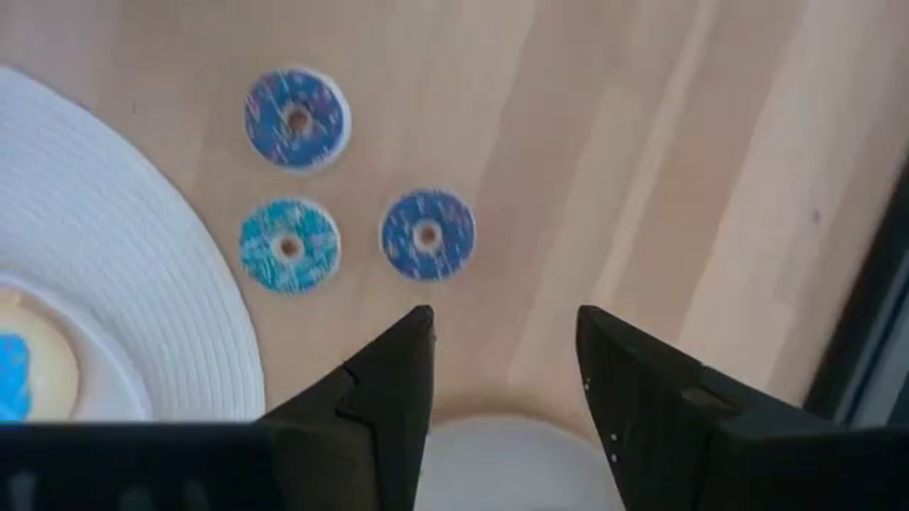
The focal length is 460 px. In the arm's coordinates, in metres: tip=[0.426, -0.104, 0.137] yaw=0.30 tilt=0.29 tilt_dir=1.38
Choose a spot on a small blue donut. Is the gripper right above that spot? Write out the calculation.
Small blue donut: pixel (428, 233)
Where the gripper would land: (437, 265)
Offset right in the image ≈ -0.004 m
Offset up in the image ≈ 0.017 m
Image right, in the arm's axes = (cos(yaw), sin(yaw)) = (cos(0.30), sin(0.30)) = (0.955, 0.296)
Image up, in the arm's axes = (-sin(yaw), cos(yaw)) = (-0.296, 0.955)
Move = offset right × image right + offset up × image up = -0.004 × (0.955, 0.296) + 0.017 × (-0.296, 0.955) = (-0.009, 0.015) m
New position = tip + move = (0.426, -0.104) + (-0.009, 0.015) = (0.417, -0.089) m
Length of the move = √((-0.009)² + 0.015²) = 0.017 m
Lined up (within 0.02 m)? 0.017 < 0.02, so yes
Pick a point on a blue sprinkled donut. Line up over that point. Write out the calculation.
Blue sprinkled donut: pixel (289, 232)
Where the gripper would land: (437, 265)
Offset right in the image ≈ -0.073 m
Offset up in the image ≈ 0.017 m
Image right, in the arm's axes = (cos(yaw), sin(yaw)) = (cos(0.30), sin(0.30)) = (0.955, 0.296)
Image up, in the arm's axes = (-sin(yaw), cos(yaw)) = (-0.296, 0.955)
Move = offset right × image right + offset up × image up = -0.073 × (0.955, 0.296) + 0.017 × (-0.296, 0.955) = (-0.075, -0.005) m
New position = tip + move = (0.426, -0.104) + (-0.075, -0.005) = (0.351, -0.109) m
Length of the move = √((-0.075)² + (-0.005)²) = 0.075 m
Lined up before moving (within 0.02 m)? 0.075 ≥ 0.02, so no
